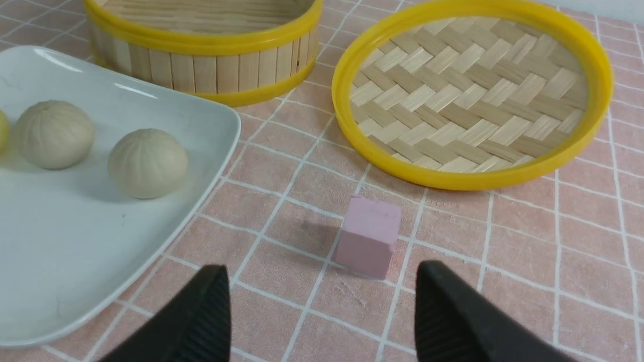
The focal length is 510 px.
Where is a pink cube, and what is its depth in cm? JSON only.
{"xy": [371, 223], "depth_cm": 31.7}
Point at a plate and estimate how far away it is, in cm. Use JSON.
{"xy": [45, 242], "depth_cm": 32.5}
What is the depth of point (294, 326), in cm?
29.9
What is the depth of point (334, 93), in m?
0.46
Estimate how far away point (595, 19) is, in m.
0.68
